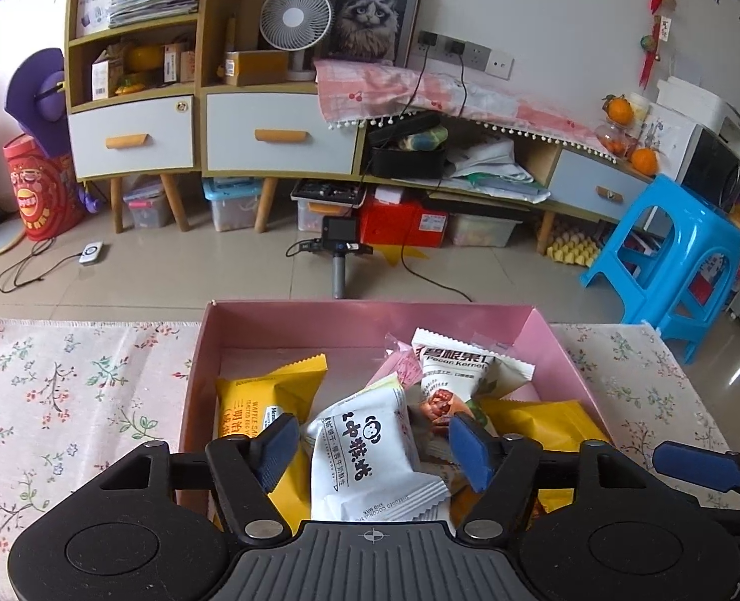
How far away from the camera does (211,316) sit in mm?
229

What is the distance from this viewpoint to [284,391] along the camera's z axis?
0.19 metres

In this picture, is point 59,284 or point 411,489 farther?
point 59,284

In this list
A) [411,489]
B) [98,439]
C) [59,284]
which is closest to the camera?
[411,489]

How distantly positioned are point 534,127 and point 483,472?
3.287 ft

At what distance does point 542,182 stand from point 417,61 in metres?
0.51

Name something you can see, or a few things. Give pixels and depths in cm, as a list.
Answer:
- stand (338, 245): 80.2 cm
- yellow waffle packet (254, 400): 18.4 cm
- floral cloth (74, 385): 21.2 cm
- pink box (370, 311): 26.2 cm
- drawer cabinet (274, 134): 79.5 cm
- blue plastic stool (675, 255): 71.9 cm

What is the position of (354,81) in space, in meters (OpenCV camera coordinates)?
(-0.036, -0.513, 0.765)

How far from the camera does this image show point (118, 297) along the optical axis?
741 millimetres

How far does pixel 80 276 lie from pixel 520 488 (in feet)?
3.47

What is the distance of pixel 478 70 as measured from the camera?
3.221 ft

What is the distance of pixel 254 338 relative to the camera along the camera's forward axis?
254 millimetres

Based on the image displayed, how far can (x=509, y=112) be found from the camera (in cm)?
84.7

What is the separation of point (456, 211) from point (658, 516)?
3.329ft

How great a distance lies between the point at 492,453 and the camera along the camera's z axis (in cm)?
9.5

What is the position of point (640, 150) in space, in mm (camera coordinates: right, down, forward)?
(944, -554, 988)

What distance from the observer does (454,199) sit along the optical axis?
0.97 m

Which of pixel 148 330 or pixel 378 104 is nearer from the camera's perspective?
pixel 148 330
